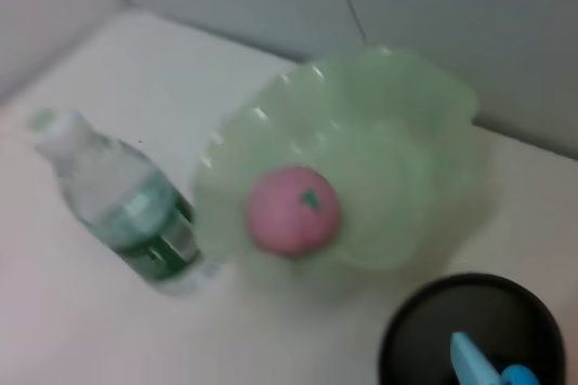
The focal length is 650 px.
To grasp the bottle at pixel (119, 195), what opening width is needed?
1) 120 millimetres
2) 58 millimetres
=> 2) 58 millimetres
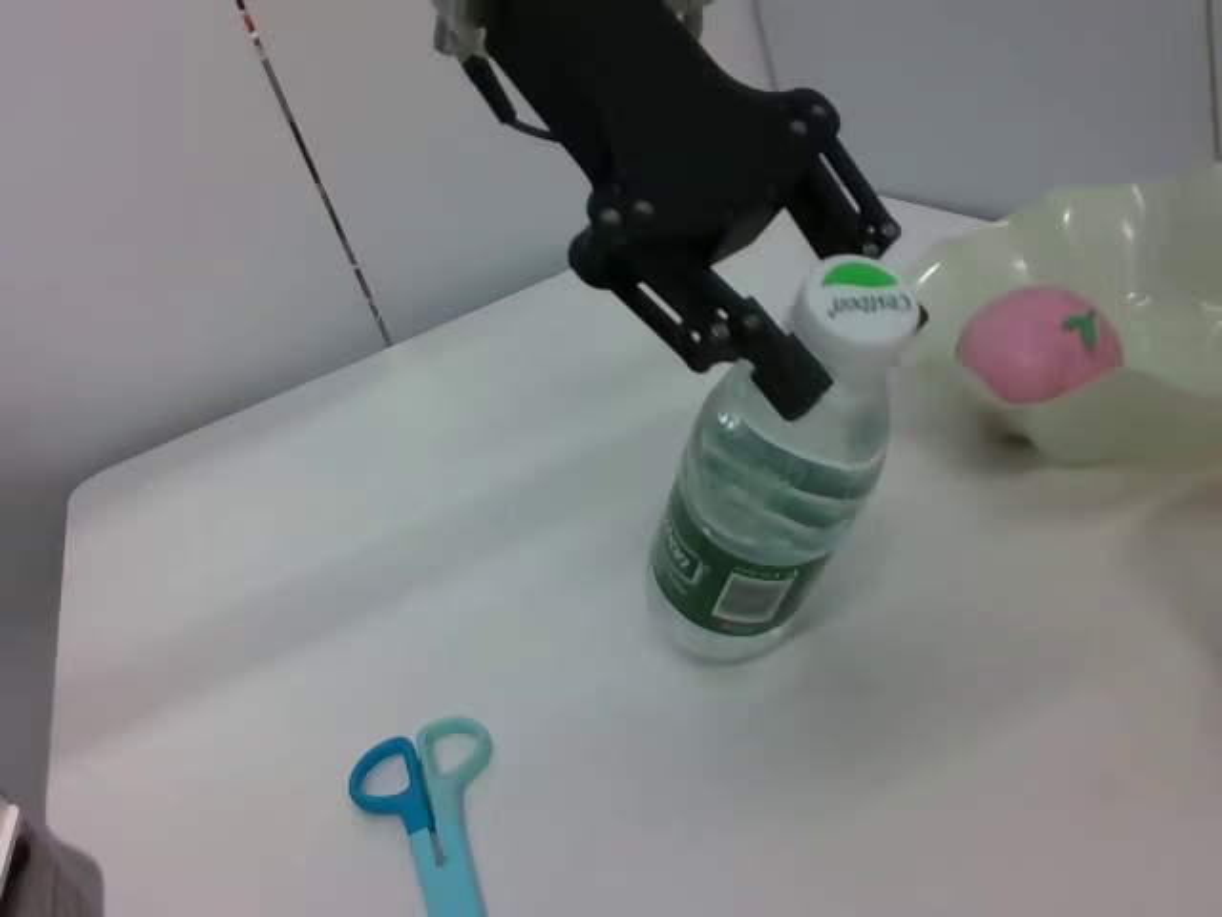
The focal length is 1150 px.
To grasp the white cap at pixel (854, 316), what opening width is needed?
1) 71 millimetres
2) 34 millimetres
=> 2) 34 millimetres
